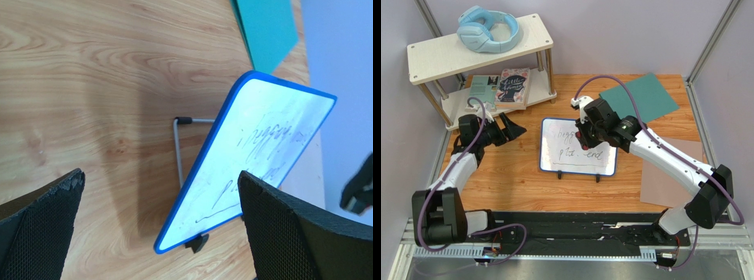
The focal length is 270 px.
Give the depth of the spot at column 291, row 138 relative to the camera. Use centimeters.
37.5 cm
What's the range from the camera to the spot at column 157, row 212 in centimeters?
32.6 cm
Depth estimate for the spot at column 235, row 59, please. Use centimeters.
49.7 cm
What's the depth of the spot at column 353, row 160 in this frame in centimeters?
76.9 cm
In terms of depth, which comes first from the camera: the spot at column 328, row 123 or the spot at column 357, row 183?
the spot at column 357, row 183
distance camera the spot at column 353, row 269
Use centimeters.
6.5 cm
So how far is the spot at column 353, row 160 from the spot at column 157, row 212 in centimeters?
66.4 cm
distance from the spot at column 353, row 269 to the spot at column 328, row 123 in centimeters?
81.9 cm
